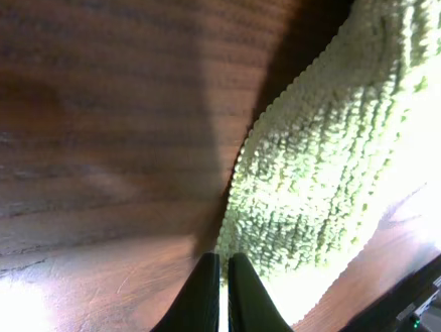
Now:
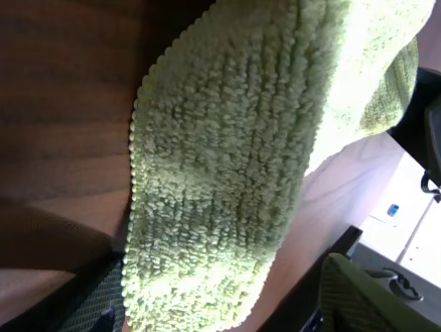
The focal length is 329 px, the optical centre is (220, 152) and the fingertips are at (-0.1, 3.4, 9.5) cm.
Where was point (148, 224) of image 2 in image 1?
[235, 240]
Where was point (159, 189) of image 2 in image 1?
[251, 208]
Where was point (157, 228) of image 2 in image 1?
[243, 245]
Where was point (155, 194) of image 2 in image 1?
[246, 213]
